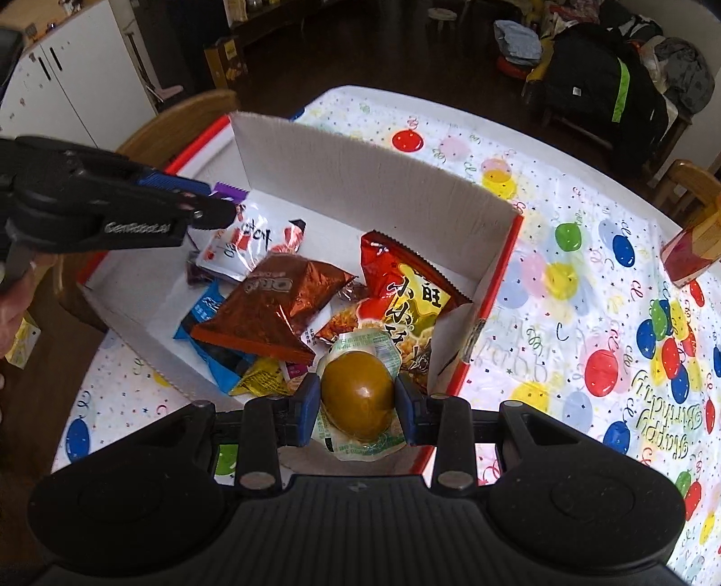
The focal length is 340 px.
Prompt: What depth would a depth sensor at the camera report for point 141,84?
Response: 125.2 cm from the camera.

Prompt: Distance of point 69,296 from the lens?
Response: Roughly 30.9 cm from the viewpoint.

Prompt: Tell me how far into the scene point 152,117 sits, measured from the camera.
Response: It's roughly 145.6 cm from the lens.

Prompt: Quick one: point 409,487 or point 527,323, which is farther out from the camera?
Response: Point 527,323, I'd say.

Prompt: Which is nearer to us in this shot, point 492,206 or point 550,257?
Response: Point 492,206 is closer.

